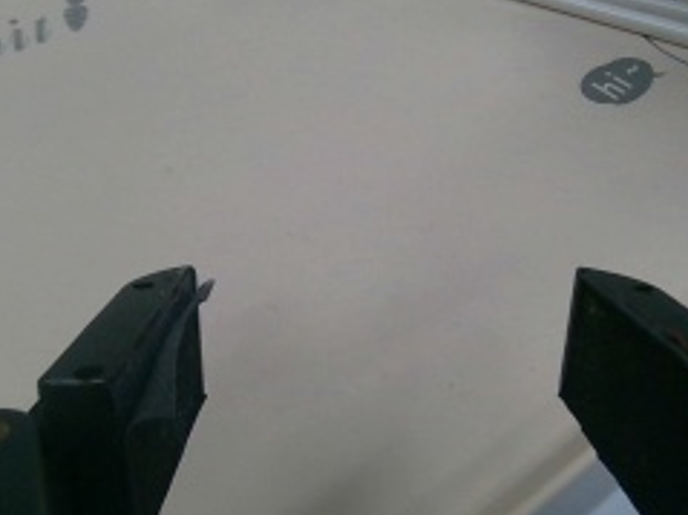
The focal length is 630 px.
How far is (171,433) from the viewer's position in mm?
82

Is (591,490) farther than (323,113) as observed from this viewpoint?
No

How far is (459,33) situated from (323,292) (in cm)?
12.1

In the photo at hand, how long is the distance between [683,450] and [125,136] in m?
0.17

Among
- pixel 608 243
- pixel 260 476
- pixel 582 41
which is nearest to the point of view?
pixel 260 476

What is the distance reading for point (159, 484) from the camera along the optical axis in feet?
0.26

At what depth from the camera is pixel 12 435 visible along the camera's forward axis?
0.07m

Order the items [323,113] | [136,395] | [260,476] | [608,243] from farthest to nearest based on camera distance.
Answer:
[323,113], [608,243], [260,476], [136,395]

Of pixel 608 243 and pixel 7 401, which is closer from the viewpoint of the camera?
pixel 7 401

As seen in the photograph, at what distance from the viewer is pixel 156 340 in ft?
0.26

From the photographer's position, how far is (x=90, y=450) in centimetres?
6.7

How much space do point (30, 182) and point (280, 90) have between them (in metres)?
0.08

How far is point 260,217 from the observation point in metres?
0.18

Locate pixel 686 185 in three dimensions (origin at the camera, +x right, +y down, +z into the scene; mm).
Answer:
(104, -22, 193)

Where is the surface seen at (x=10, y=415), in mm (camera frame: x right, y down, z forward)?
(-38, 18, 68)

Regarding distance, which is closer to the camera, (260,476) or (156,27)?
(260,476)

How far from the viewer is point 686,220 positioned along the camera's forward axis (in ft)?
0.61

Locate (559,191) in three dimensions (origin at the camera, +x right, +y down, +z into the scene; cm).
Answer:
(6.4, -2.0, 18.9)

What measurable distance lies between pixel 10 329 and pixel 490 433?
0.12 metres

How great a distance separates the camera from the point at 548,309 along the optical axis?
165 millimetres

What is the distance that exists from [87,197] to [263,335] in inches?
2.70

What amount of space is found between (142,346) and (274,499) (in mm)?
71

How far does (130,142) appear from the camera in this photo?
190 mm
